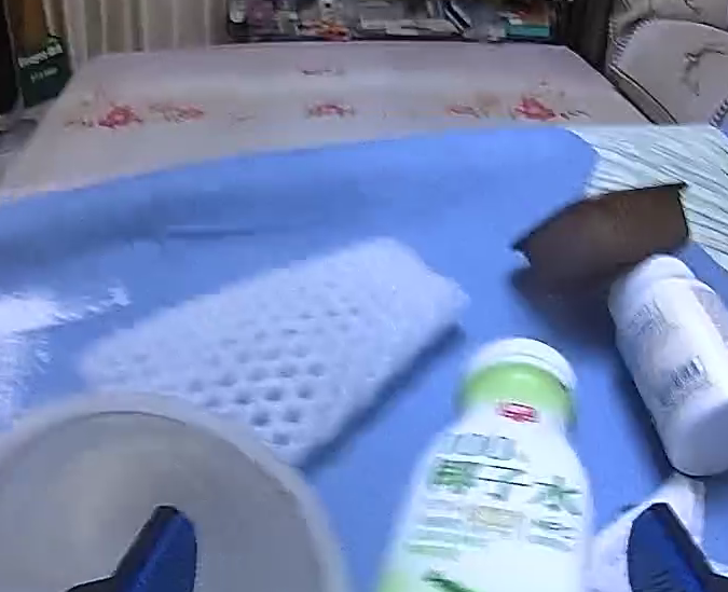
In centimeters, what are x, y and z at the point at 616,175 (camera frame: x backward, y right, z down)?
(-36.1, 14.4, -7.2)

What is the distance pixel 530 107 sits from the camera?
180.6 cm

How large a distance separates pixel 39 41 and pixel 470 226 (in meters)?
2.55

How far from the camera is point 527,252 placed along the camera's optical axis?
0.926 feet

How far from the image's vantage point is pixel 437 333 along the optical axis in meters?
0.26

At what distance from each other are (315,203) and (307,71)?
1.81 metres

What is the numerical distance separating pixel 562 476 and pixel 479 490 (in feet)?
0.08

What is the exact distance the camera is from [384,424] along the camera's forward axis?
0.780ft

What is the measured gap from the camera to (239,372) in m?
0.23

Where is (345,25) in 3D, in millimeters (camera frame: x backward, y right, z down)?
(-2283, -76, -986)

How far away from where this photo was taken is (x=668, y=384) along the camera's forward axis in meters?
0.21

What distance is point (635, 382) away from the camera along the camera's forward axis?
0.24 m

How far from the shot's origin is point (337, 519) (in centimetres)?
20.6

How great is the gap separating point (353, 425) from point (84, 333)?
0.12 meters

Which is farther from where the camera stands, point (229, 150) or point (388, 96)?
point (388, 96)

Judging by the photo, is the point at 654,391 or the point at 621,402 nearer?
the point at 654,391

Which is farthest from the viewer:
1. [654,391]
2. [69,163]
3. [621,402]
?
[69,163]

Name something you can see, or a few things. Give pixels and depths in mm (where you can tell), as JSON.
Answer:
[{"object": "white plastic bowl", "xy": [66, 503]}, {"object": "brown cup", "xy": [610, 249], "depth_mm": 256}, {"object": "white pill bottle", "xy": [691, 373], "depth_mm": 207}, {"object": "green-and-white drink bottle", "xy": [476, 589], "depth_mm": 129}, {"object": "white foam mesh sleeve", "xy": [282, 341]}]
